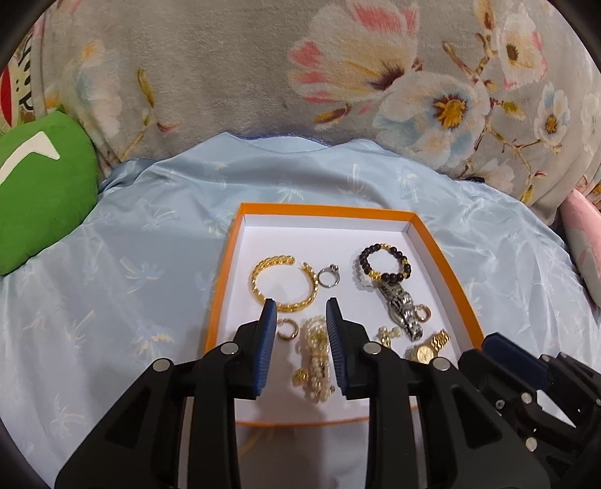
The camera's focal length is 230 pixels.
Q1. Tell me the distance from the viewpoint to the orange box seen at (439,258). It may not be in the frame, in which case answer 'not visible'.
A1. Around 207 millimetres.

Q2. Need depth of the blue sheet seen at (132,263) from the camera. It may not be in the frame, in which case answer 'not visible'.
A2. Around 188 millimetres.

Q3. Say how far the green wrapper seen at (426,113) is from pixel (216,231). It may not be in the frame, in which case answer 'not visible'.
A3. not visible

